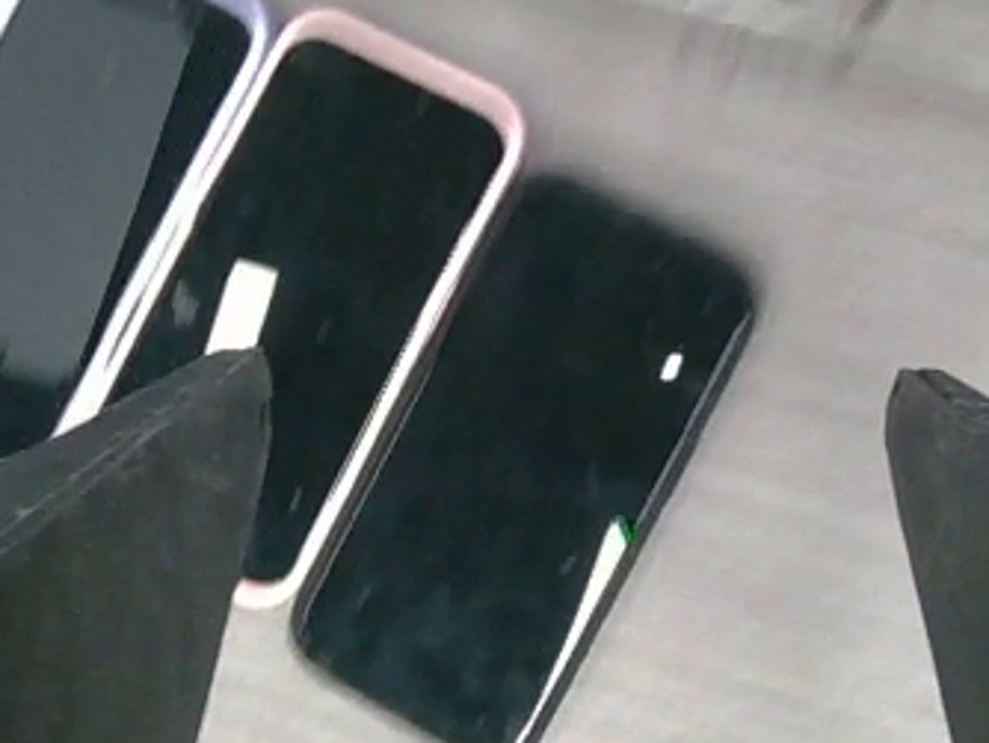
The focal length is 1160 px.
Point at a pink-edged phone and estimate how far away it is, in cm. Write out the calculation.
Location: (368, 164)
Opposite edges: (161, 234), (412, 368)
Apparent size = √((412 − 161)² + (368 − 234)²) = 285 px
True size ≈ 8.0 cm
Depth = focal length × true size ÷ apparent size = 1160 × 8.0 ÷ 285 = 32.6 cm
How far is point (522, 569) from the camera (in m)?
0.309
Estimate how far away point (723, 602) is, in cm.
31.1
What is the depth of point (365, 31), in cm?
32.7
